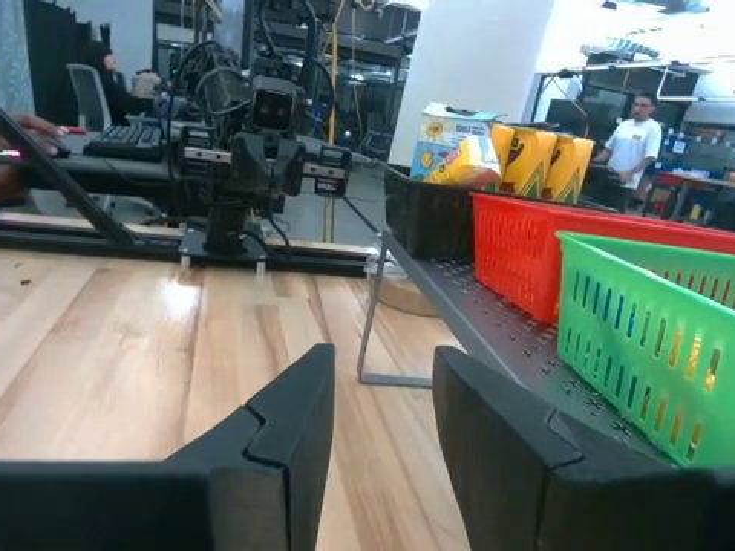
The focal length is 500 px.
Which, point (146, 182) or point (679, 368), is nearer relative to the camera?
point (679, 368)

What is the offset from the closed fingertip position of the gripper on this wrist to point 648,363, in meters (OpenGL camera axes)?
(0.090, -0.011, -0.063)

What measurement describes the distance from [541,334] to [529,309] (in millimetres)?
28

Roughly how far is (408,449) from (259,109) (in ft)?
1.236

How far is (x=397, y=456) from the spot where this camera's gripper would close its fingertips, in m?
0.306

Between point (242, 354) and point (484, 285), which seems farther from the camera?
point (242, 354)

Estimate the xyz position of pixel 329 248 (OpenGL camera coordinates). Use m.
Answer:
(-0.064, 0.044, -0.827)

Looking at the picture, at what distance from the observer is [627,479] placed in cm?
4.7

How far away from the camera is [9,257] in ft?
2.017

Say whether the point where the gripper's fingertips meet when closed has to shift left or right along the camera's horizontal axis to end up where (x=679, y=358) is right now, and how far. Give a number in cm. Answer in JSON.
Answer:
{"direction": "right", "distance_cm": 9.5}

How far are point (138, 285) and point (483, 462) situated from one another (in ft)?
1.990

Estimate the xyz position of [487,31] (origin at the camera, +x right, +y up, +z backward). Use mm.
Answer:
(151, 308, -634)

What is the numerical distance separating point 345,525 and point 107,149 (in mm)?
1005

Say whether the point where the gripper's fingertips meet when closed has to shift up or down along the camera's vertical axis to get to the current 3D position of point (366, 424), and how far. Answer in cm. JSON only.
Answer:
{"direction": "down", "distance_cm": 10.7}

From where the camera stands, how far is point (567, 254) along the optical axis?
0.222 m

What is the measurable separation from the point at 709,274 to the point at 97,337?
1.616 ft

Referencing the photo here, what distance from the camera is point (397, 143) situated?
0.671 metres

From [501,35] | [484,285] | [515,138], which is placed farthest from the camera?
[501,35]

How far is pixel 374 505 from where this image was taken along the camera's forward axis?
33.5 cm

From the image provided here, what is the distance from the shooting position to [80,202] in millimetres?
646

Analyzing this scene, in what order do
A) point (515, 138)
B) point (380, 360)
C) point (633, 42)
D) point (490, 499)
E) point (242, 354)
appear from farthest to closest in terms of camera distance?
point (633, 42) > point (380, 360) > point (242, 354) > point (515, 138) > point (490, 499)

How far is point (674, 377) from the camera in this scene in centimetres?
16.5

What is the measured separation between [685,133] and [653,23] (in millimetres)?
899

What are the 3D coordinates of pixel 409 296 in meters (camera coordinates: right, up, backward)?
(0.056, -0.028, -0.678)

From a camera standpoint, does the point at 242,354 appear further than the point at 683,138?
No

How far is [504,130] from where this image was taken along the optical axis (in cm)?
34.9

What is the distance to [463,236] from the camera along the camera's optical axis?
0.347 metres
